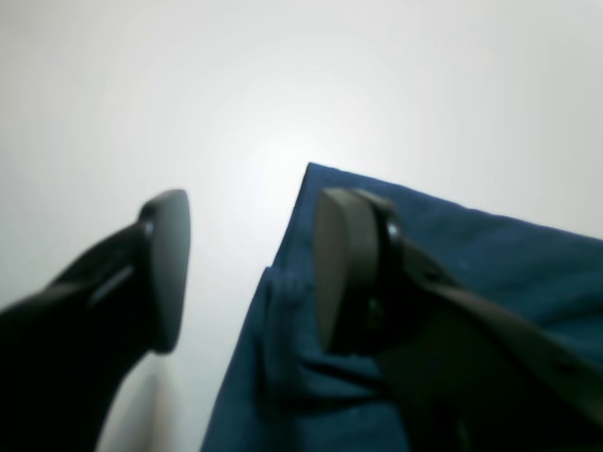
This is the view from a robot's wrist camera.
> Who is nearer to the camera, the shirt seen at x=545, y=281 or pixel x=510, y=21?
shirt seen at x=545, y=281
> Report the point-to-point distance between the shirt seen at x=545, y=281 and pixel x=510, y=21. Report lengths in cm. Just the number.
17.7
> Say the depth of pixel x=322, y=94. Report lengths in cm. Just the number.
23.4
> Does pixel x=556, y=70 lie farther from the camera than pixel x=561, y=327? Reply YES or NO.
YES
